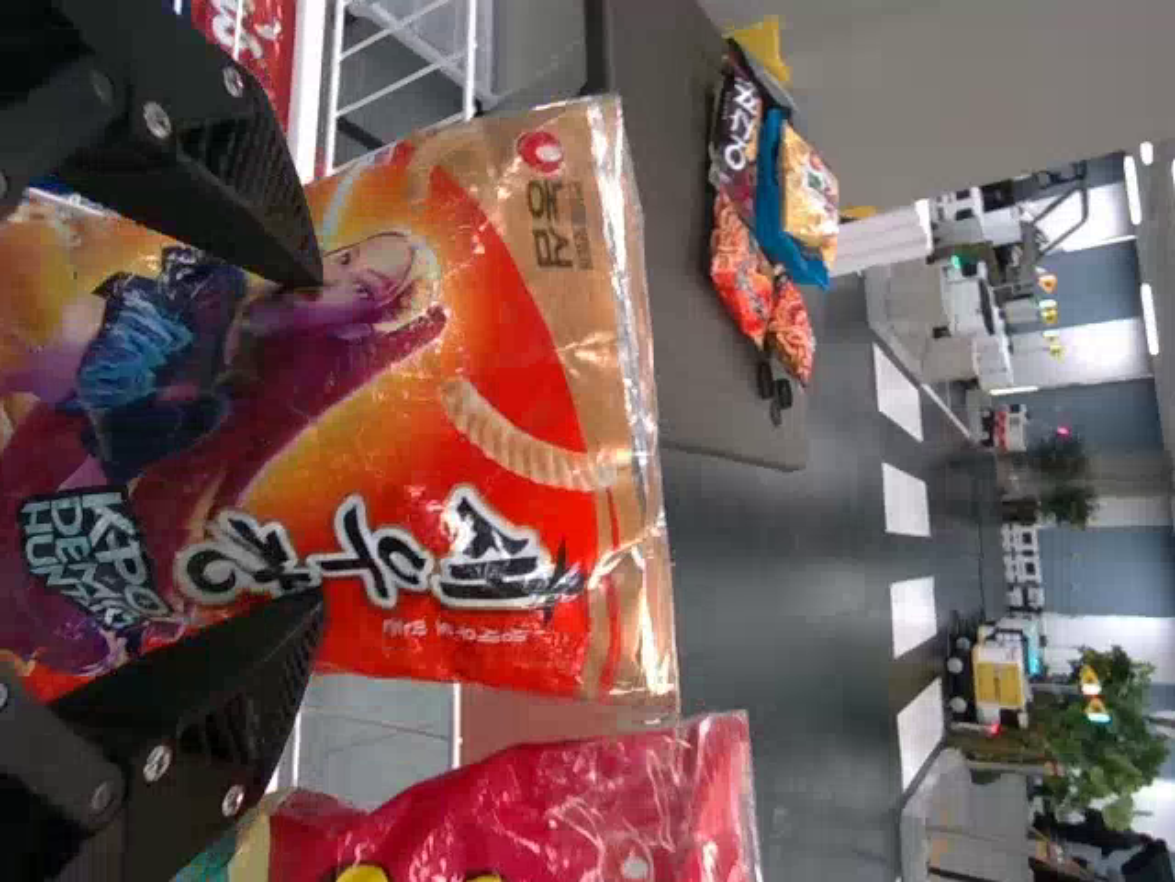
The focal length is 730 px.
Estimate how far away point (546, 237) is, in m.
0.162
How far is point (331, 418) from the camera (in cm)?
15.8
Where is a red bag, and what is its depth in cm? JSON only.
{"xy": [588, 809], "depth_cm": 17.2}
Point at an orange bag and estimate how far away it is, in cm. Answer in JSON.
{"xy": [524, 311], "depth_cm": 15.9}
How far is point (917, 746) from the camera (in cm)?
523.5
